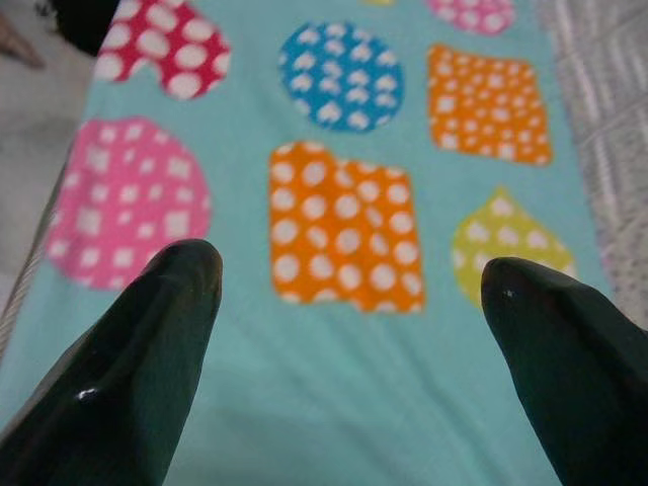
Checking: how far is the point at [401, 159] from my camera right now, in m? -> It's 0.380 metres away.
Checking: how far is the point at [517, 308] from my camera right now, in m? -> It's 0.087 metres away.
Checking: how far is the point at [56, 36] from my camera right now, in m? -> It's 0.837 metres away.
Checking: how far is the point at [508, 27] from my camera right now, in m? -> It's 0.494 metres away.
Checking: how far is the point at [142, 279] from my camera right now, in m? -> It's 0.078 metres away.
